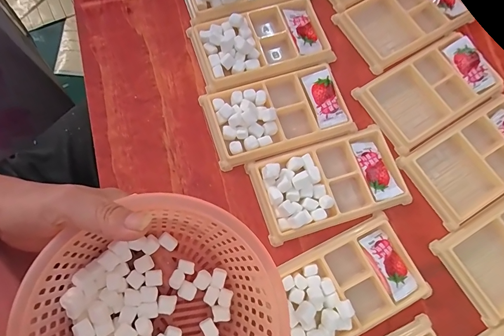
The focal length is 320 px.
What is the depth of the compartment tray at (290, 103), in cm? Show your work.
Endpoints: (210, 134), (340, 92)
Actual size ≈ 13.1 cm
Size in pixels = √((340 − 210)² + (134 − 92)²) = 137 px
Depth = focal length × actual size ÷ size in pixels = 320 × 13.1 ÷ 137 = 30.6 cm
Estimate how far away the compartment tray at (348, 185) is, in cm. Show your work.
Endpoints: (260, 209), (396, 164)
Actual size ≈ 13.0 cm
Size in pixels = √((396 − 260)² + (209 − 164)²) = 143 px
Depth = focal length × actual size ÷ size in pixels = 320 × 13.0 ÷ 143 = 29.1 cm
